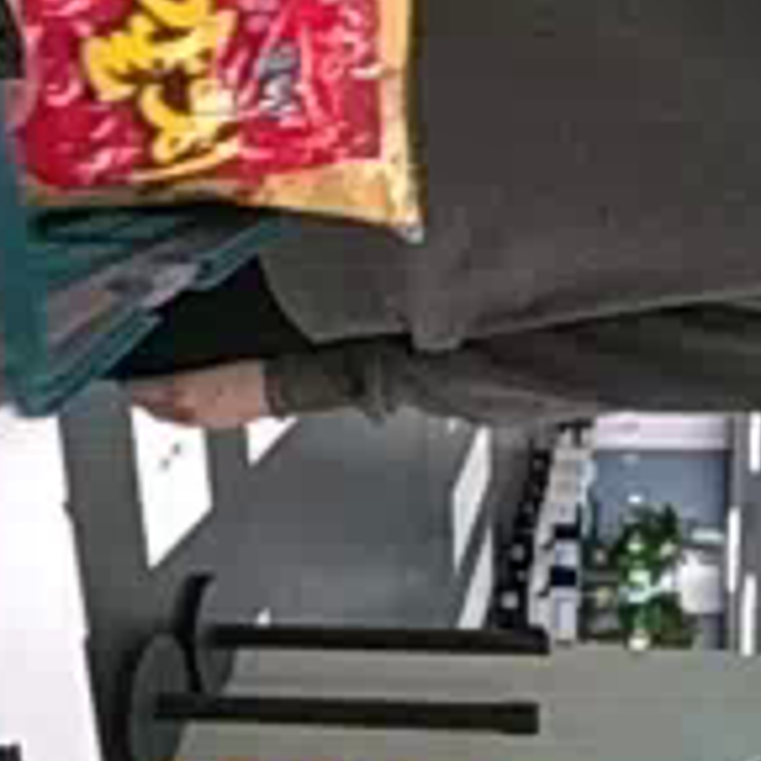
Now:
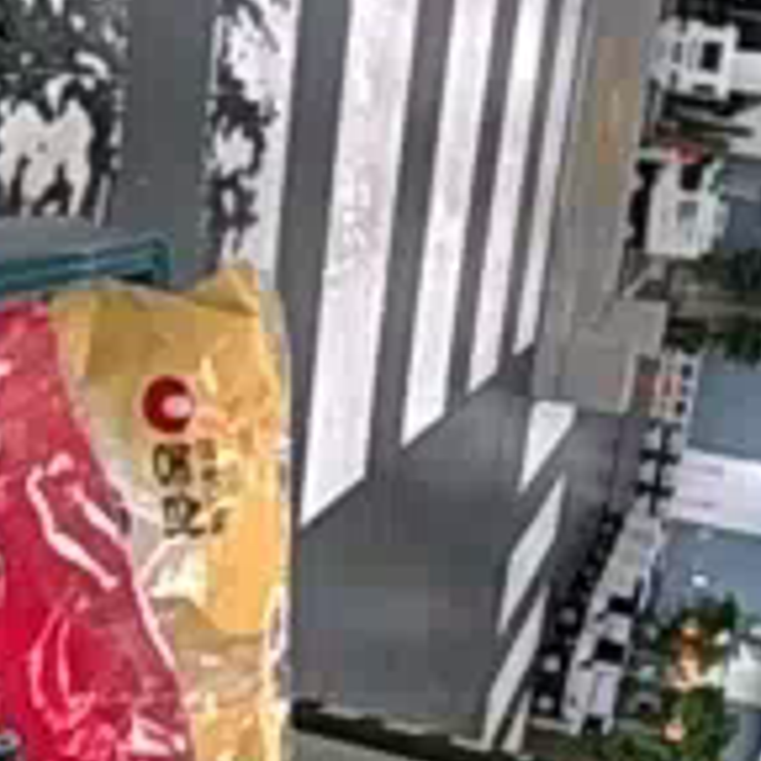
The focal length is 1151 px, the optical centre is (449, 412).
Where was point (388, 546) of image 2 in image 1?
[336, 484]
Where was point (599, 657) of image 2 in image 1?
[554, 585]
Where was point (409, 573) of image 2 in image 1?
[360, 511]
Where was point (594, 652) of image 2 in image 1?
[548, 581]
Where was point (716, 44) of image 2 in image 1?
out of view
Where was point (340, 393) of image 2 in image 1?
hidden
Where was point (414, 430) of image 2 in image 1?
hidden
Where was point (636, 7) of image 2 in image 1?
out of view
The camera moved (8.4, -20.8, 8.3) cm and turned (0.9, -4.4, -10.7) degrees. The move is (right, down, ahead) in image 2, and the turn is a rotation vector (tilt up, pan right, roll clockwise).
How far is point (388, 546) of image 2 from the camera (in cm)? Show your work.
Match in image 1: (336, 484)
Lens distortion: small
Without the rotation = (336, 484) rotated by (-0.9, 4.4, 10.7) degrees = (411, 488)
Shift in y = 488 - 546 = -58 px
Pixels from centre = 488 - 412 = 76 px
Depth = (focal length × move down - pixels from centre × move ahead) / shift = (1151 × (-20.8) - 76 × 8.3) / (-58) = (-23940.8 - 630.8) / (-58) = -24571.6 / (-58) = 423.6 cm
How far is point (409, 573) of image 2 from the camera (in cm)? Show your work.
Match in image 1: (360, 511)
Lens distortion: small
Without the rotation = (360, 511) rotated by (-0.9, 4.4, 10.7) degrees = (430, 519)
Shift in y = 519 - 573 = -54 px
Pixels from centre = 519 - 412 = 107 px
Depth = (focal length × move down - pixels from centre × move ahead) / shift = (1151 × (-20.8) - 107 × 8.3) / (-54) = (-23940.8 - 888.1) / (-54) = -24828.9 / (-54) = 459.8 cm
